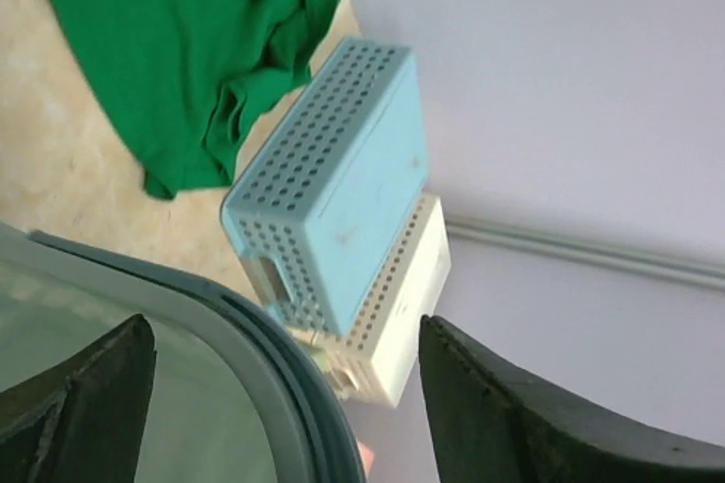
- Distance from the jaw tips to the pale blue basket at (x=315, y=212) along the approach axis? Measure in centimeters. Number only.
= 26.6
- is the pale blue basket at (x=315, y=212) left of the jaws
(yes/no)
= no
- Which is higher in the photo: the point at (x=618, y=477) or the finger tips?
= the finger tips
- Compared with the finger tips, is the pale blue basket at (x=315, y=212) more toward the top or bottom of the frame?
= top
